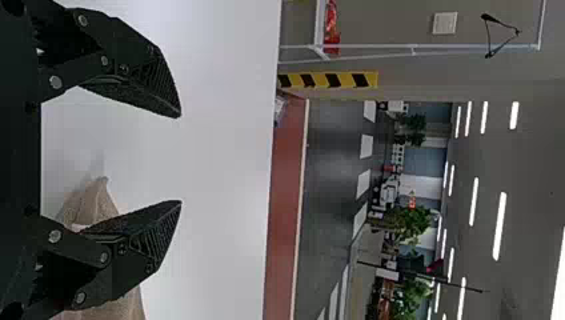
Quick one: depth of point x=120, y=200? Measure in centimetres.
approximately 30.2 cm
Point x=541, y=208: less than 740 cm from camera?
yes
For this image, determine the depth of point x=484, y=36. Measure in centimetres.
approximately 164.0 cm
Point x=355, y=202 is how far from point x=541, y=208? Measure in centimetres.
approximately 325.0 cm
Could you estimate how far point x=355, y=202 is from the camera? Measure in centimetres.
approximately 646.3 cm
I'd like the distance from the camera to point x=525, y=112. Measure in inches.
approximately 184.0 in
